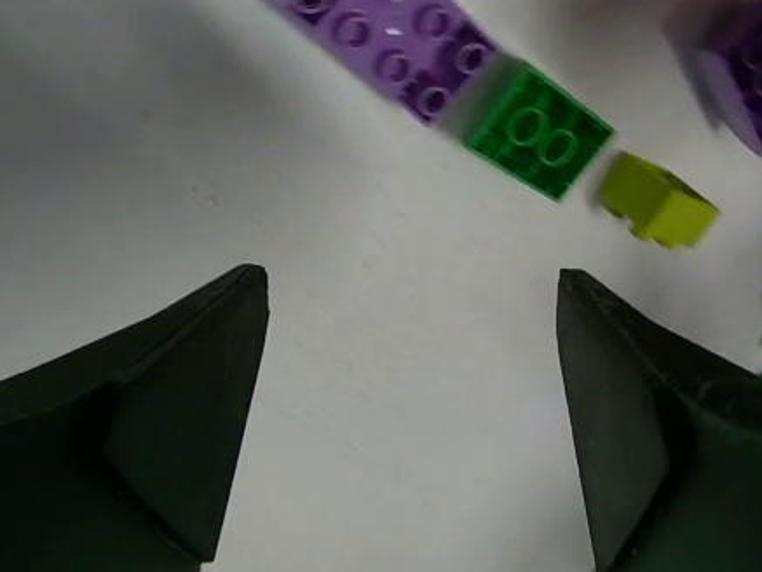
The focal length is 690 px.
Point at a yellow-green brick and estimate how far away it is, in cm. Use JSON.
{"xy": [665, 211], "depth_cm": 25.2}
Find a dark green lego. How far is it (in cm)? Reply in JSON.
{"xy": [537, 133], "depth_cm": 22.0}
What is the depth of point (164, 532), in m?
0.096
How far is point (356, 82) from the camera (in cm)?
20.8
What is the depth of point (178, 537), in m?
0.100
